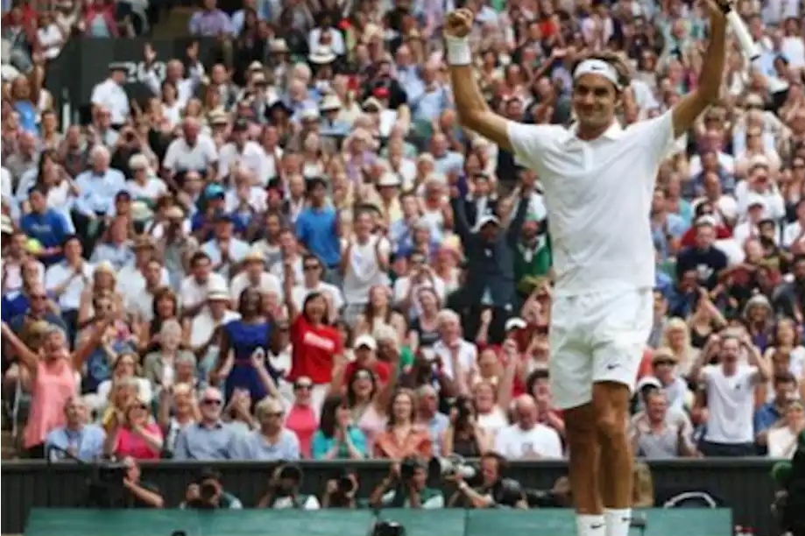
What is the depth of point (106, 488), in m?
21.266
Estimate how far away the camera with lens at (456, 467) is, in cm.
2104.7
